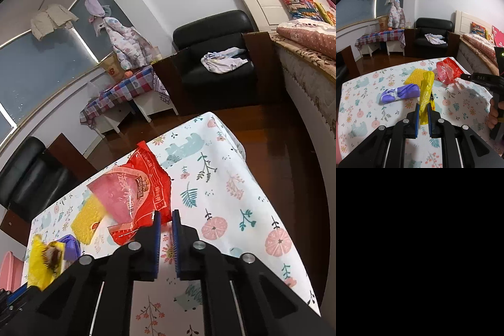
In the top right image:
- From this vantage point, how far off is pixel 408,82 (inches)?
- Approximately 8.9 inches
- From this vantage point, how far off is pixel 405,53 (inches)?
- Approximately 54.5 inches
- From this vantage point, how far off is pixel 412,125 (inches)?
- Approximately 3.0 inches
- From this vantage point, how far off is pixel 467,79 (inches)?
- Approximately 8.0 inches
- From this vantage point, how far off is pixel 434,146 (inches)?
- Approximately 4.5 inches
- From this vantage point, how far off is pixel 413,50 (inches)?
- Approximately 51.2 inches
